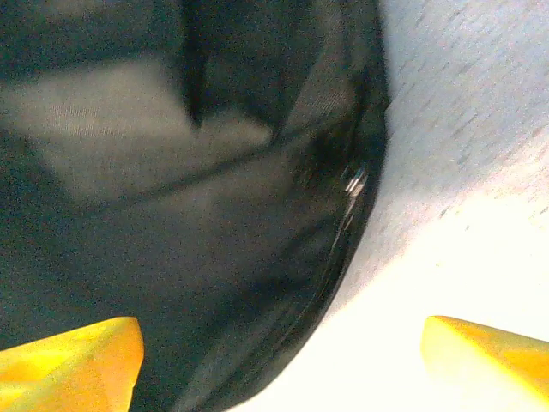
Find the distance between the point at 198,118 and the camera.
The distance from the camera to the point at 198,118 is 7.6 inches.
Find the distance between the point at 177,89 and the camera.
The distance from the camera to the point at 177,89 is 7.2 inches.
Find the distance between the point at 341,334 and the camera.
The distance from the camera to the point at 341,334 is 8.8 inches.
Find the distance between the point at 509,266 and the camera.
The distance from the camera to the point at 509,266 is 7.8 inches.
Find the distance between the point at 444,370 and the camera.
The distance from the camera to the point at 444,370 is 3.2 inches.
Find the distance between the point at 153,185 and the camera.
The distance from the camera to the point at 153,185 is 8.4 inches.
